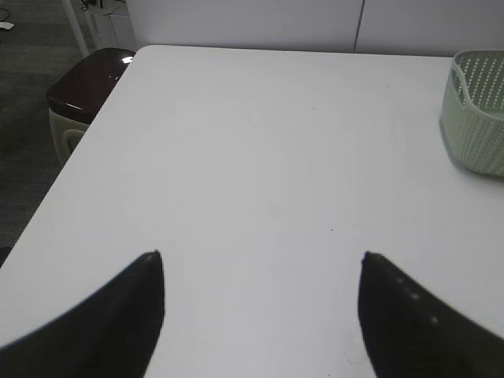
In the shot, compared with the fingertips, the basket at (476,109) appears higher.
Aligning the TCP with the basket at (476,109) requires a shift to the right.
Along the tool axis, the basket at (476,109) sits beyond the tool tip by 12.2 inches.
